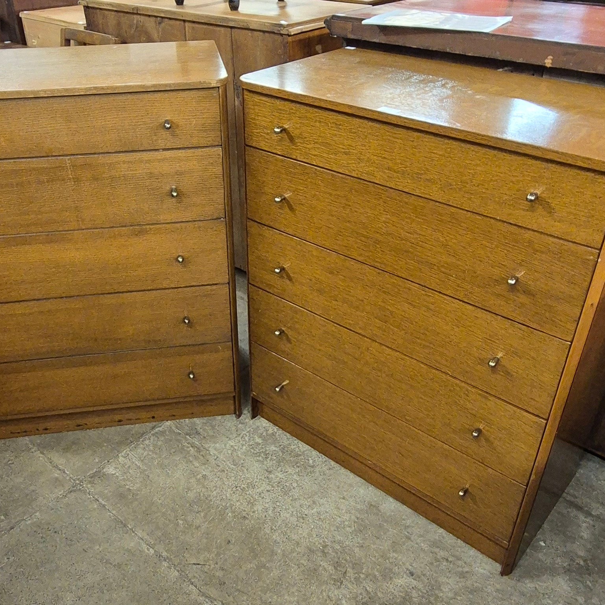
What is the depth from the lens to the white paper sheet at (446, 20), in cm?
159.2
